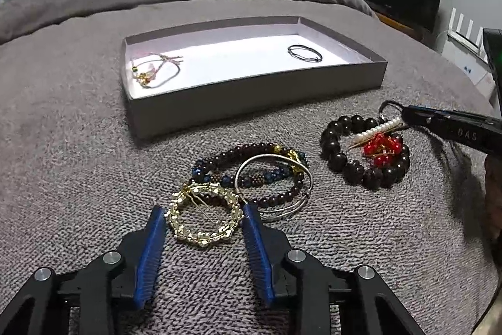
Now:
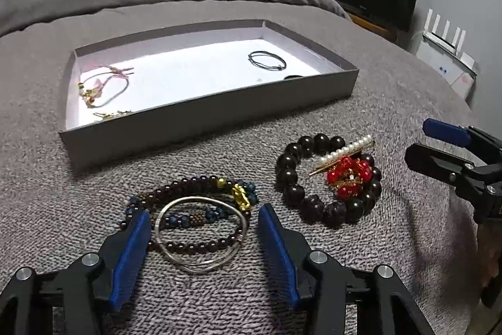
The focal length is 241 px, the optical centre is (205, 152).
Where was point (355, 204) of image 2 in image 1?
[389, 170]
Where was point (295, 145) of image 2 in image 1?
[336, 122]
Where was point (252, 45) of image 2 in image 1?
[290, 39]
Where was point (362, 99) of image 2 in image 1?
[391, 90]
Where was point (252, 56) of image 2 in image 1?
[291, 49]
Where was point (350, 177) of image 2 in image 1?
[383, 152]
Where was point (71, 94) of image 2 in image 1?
[127, 76]
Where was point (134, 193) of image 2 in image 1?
[199, 158]
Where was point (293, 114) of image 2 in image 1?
[332, 99]
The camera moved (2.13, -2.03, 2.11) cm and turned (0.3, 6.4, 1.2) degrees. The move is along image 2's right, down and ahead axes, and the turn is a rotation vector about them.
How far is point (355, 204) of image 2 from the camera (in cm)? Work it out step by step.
In image 1: (389, 170)
Lens distortion: too large to triangulate
Depth by eye ≈ 11.9 cm
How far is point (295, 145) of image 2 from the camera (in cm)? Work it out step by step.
In image 1: (336, 122)
Lens distortion: too large to triangulate
Depth by eye ≈ 16.4 cm
